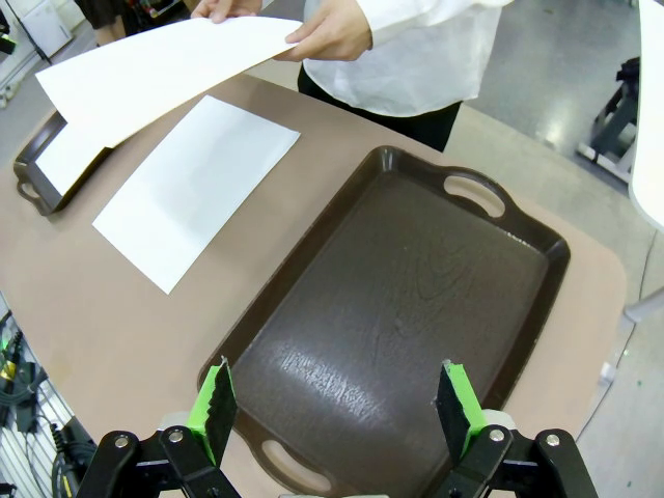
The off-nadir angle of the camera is 25 deg.
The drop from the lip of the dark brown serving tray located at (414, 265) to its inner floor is 0.020 m.
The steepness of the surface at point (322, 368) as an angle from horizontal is 1 deg.
